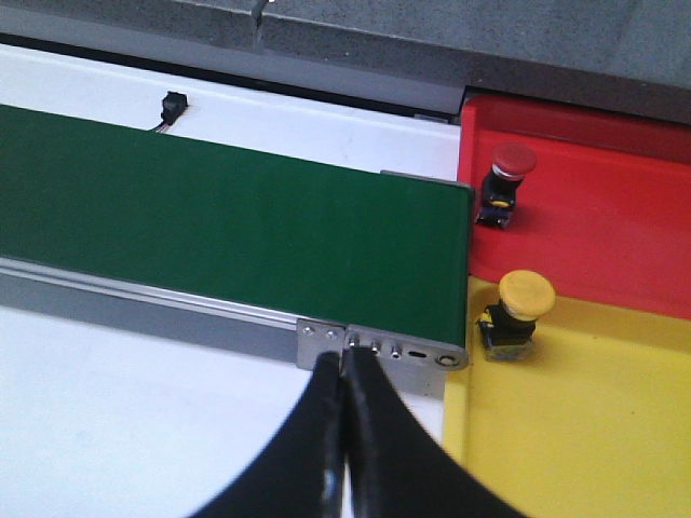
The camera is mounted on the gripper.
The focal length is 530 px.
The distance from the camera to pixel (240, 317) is 14 inches.
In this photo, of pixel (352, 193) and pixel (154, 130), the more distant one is pixel (154, 130).
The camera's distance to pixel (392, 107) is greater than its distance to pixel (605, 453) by 9 inches.
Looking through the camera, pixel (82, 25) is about 24 inches away.
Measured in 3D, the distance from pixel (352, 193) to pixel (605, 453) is 10 inches.
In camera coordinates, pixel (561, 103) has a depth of 22 inches.
